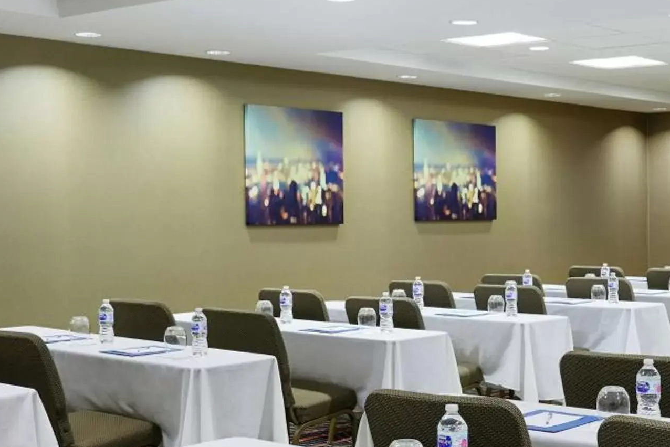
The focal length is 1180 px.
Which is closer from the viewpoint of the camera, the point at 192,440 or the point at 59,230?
the point at 192,440

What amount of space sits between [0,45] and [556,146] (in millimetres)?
7568

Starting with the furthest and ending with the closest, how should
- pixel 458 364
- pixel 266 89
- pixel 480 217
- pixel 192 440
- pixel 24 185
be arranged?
pixel 480 217 → pixel 266 89 → pixel 24 185 → pixel 458 364 → pixel 192 440

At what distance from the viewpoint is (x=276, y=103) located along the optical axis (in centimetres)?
1185

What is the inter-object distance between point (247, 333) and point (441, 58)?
5892 millimetres

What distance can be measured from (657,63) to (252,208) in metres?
4.37

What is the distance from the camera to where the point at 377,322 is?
770 centimetres

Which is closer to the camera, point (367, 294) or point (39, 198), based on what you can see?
point (39, 198)

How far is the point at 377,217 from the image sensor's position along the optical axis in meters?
12.7

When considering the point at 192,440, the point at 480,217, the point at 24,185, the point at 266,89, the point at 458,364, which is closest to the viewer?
the point at 192,440

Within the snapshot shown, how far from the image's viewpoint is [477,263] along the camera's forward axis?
45.5 feet

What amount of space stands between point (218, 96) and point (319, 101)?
125 cm

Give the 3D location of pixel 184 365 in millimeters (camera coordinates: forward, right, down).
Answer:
(5728, -711, 682)

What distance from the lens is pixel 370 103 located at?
1275 centimetres

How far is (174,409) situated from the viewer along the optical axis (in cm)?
577

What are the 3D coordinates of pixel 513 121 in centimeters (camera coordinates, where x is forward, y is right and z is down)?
(1448, 220, -126)

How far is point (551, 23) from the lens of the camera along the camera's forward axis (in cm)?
926

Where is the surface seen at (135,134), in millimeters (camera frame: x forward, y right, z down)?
(10680, -1697, -756)

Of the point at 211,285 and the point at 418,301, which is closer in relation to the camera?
the point at 418,301

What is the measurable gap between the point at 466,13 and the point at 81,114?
345 centimetres

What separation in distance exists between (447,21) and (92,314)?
12.6 ft

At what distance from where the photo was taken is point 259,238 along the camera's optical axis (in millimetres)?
11569

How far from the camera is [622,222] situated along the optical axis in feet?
53.0
